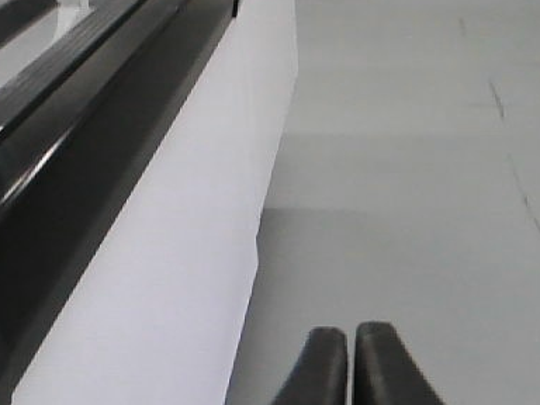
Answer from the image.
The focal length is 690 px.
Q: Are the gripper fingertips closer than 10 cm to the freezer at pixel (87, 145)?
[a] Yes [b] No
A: b
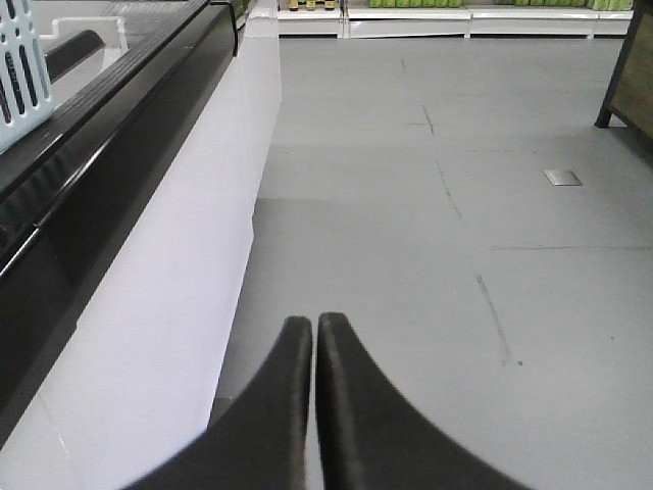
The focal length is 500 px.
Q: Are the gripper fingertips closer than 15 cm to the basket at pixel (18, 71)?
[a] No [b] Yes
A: a
